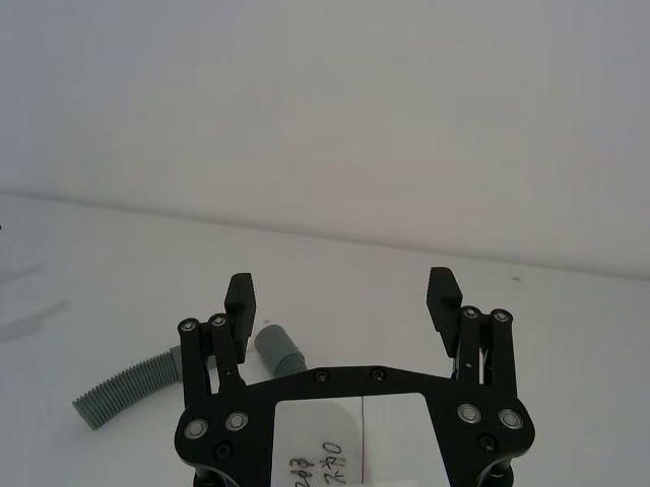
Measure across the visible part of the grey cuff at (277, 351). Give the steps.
Physical size ≈ 2.9 cm
Opposite edges: (261, 360), (293, 344)
Apparent size = sqrt((293 - 261)^2 + (360 - 344)^2) = 36 px
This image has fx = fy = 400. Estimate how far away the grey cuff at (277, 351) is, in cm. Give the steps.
Distance = focal length * physical size / apparent size = 400 * 2.9 / 36 = 32.2 cm
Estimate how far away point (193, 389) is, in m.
0.13
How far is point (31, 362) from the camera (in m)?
0.31
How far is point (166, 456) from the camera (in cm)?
25.3
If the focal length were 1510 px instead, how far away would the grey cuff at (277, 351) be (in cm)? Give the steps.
Distance = focal length * physical size / apparent size = 1510 * 2.9 / 36 = 121.6 cm
